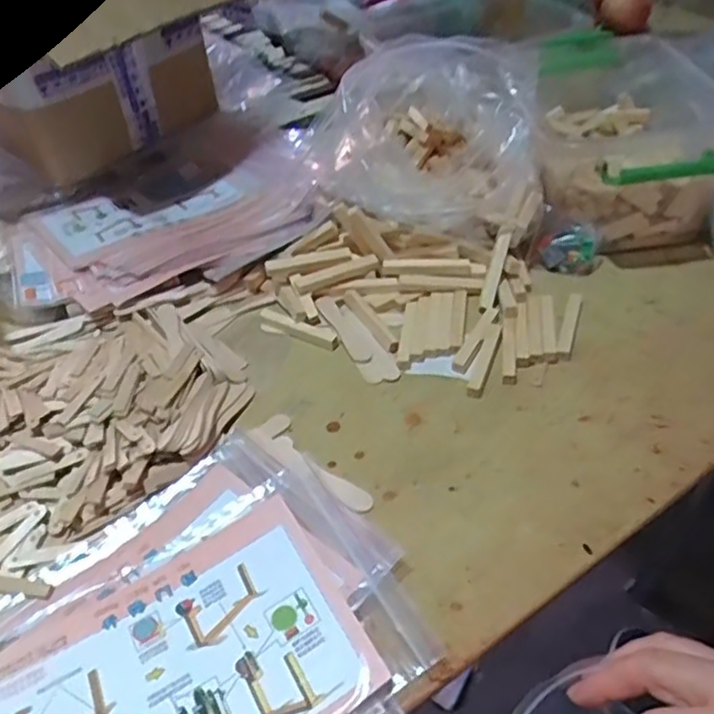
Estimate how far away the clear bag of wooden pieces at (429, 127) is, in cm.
60.1
